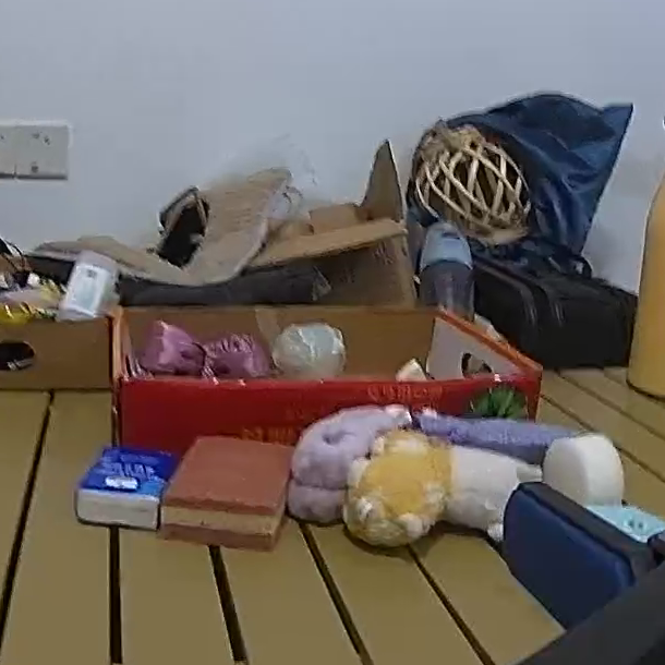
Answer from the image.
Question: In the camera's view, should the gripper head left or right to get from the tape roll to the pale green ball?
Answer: left

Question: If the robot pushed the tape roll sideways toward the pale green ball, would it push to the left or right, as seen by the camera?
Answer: left

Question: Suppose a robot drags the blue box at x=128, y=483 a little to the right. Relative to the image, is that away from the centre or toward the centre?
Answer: toward the centre

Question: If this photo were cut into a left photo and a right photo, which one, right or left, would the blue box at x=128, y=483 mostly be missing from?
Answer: right

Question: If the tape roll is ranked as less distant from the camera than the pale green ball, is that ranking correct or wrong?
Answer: correct

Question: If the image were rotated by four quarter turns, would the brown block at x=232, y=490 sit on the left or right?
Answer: left

